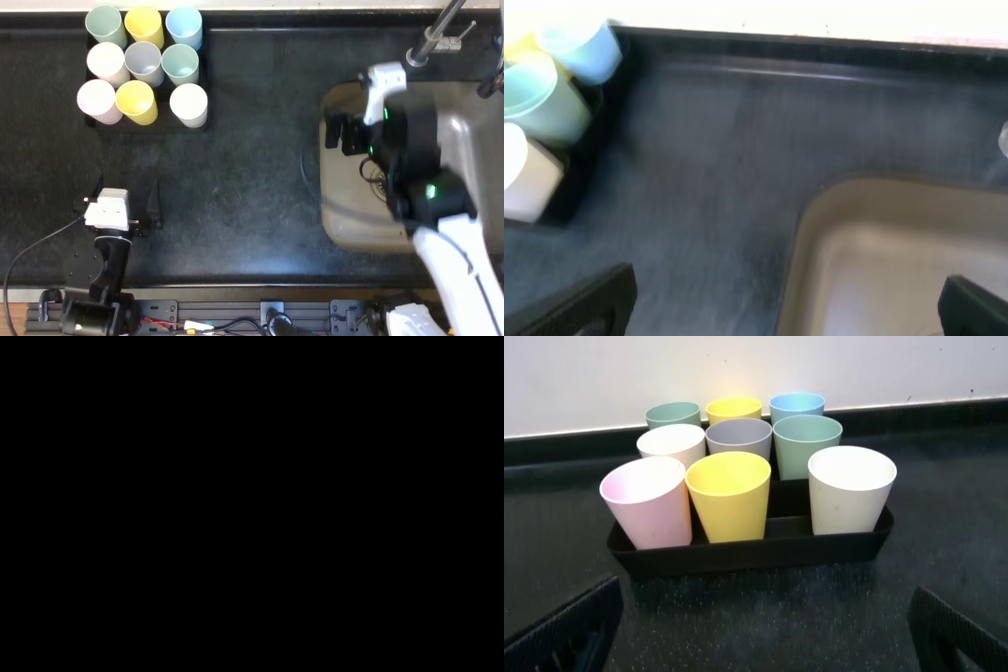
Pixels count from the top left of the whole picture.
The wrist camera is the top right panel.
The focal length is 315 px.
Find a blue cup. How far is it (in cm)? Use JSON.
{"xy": [578, 48], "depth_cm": 34.6}
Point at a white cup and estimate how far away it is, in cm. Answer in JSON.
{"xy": [510, 173], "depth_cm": 27.3}
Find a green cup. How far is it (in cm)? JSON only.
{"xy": [535, 101], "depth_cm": 30.5}
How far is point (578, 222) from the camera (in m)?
0.341
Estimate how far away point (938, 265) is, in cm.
29.5
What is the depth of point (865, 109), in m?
0.369
